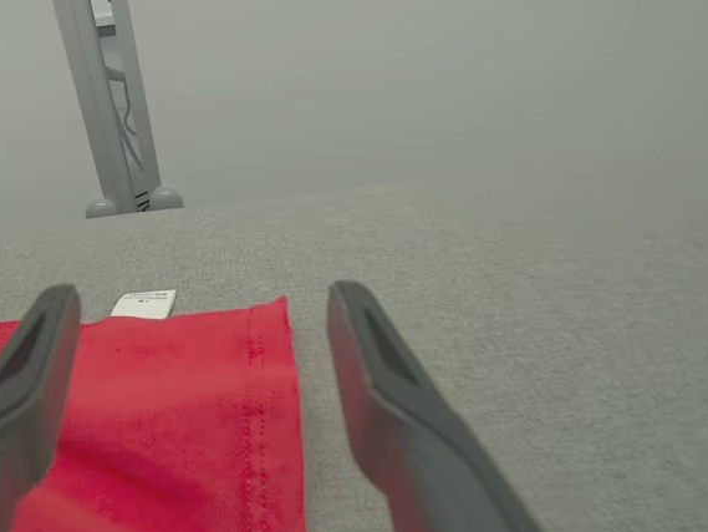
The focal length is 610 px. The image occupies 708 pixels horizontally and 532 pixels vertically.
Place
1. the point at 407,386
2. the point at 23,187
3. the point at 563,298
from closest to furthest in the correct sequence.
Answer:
1. the point at 407,386
2. the point at 563,298
3. the point at 23,187

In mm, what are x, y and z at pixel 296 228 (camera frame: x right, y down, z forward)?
(-33, -21, 354)

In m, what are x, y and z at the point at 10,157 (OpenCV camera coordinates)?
(-0.381, -0.123, 0.625)

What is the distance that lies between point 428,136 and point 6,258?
0.497 metres

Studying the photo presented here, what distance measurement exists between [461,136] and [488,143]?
0.032m

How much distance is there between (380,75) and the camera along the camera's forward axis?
0.667 m

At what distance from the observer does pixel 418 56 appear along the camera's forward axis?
2.178ft

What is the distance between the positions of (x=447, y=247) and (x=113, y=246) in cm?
18.2

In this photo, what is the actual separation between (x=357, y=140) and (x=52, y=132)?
13.36 inches

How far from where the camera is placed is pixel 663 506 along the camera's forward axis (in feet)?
0.667

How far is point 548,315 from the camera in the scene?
28.0 centimetres

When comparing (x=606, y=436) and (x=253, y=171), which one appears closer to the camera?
(x=606, y=436)

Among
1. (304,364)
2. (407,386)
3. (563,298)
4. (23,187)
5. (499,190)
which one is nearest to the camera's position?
(407,386)

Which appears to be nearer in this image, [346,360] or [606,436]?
[346,360]

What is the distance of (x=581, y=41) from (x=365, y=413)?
685 mm

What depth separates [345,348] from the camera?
9.6cm

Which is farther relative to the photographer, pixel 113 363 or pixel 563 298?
pixel 563 298

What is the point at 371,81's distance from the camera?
2.192 feet

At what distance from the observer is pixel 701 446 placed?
0.223m

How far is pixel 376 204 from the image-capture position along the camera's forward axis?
380mm

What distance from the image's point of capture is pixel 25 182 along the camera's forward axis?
644mm

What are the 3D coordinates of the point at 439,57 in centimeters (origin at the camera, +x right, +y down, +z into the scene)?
(8.5, -21.4, 66.8)

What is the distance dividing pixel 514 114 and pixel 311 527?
60.7cm
